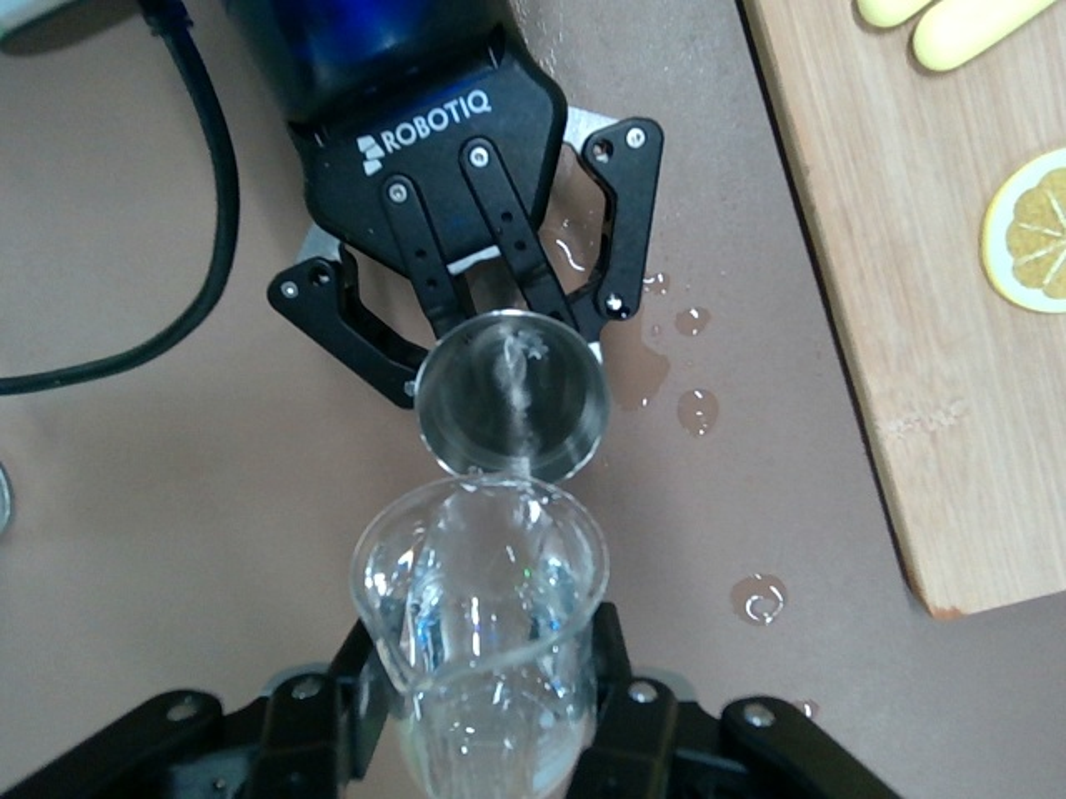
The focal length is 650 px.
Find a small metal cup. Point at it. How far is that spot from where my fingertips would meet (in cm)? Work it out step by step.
Where the fingertips would meet: pixel (494, 636), depth ≈ 16.4 cm
Small metal cup: pixel (512, 398), depth ≈ 15.0 cm
Forward = object depth - fingertip depth = 15.0 - 16.4 = -1.4 cm
Right of the fingertips ≈ 0.5 cm
Down from the fingertips ≈ -6.1 cm
Straight-line distance = √(forward² + right² + down²) = √((-1.4)² + 0.5² + (-6.1)²) = 6.3 cm
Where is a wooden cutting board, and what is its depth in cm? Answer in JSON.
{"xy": [901, 150], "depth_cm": 23.6}
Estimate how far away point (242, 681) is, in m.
0.35
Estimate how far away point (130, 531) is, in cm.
33.1
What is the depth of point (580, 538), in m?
0.15
